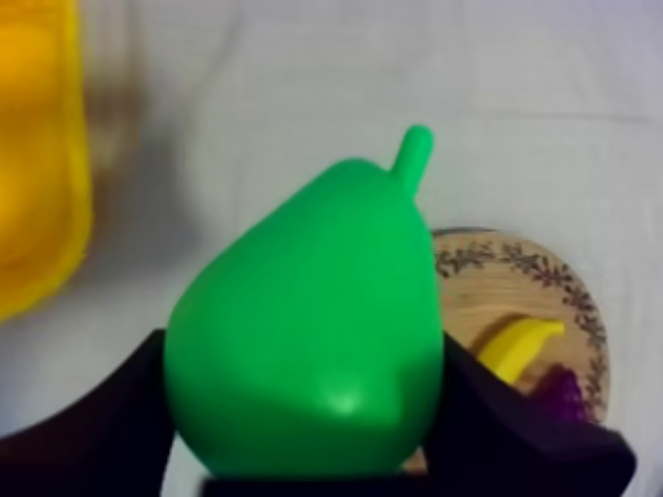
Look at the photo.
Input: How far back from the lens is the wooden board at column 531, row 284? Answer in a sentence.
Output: The z-distance from the camera to the wooden board at column 531, row 284 is 16.9 inches.
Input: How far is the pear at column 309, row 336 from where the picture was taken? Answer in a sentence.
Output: The distance between the camera and the pear at column 309, row 336 comes out to 3.9 inches.
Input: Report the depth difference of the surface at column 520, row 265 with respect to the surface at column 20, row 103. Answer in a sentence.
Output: The depth of the surface at column 520, row 265 exceeds that of the surface at column 20, row 103 by 4.0 inches.
